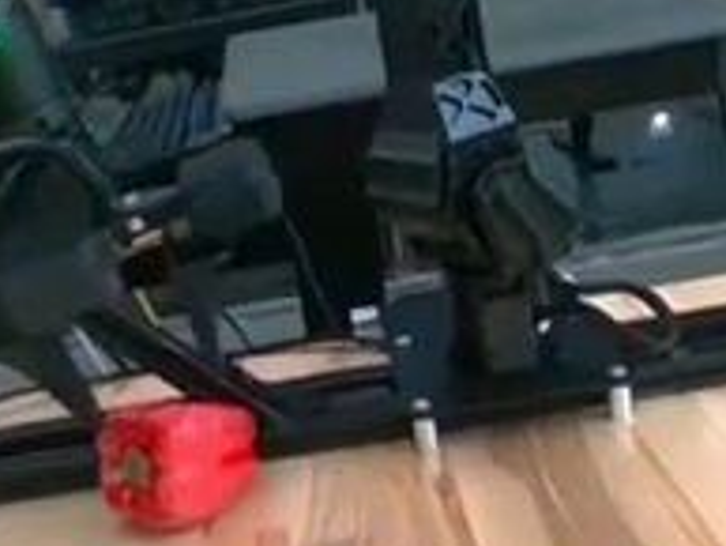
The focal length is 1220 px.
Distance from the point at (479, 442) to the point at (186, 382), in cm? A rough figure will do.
Close to 16 cm.

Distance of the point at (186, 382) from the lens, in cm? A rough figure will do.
I'd say 66 cm.

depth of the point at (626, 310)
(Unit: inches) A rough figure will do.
The camera is 30 in from the point at (626, 310).

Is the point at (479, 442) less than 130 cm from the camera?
Yes

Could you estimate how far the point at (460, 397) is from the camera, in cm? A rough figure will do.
Its depth is about 66 cm.

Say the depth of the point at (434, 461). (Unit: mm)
The point at (434, 461) sits about 639 mm away.

